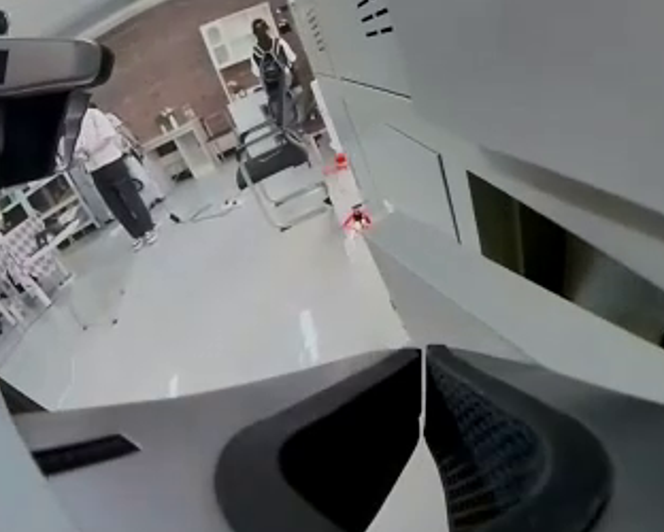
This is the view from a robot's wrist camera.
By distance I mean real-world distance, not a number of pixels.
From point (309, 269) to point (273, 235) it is 0.590m.
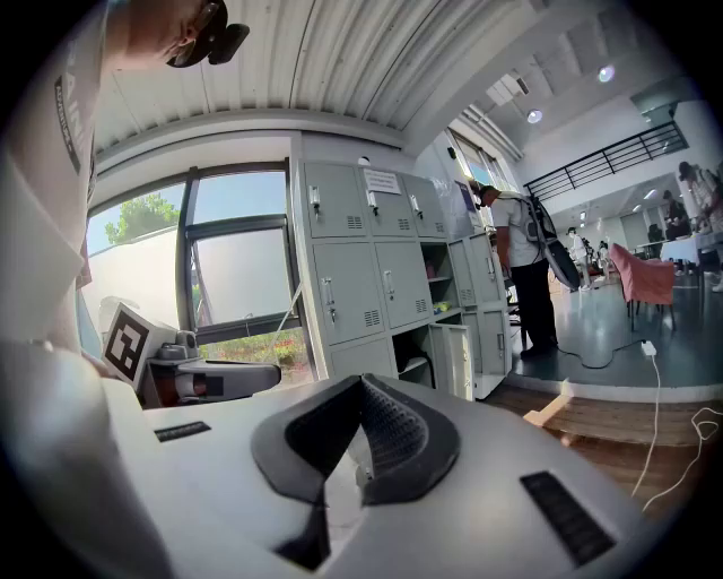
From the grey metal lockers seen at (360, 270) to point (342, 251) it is 0.116m.
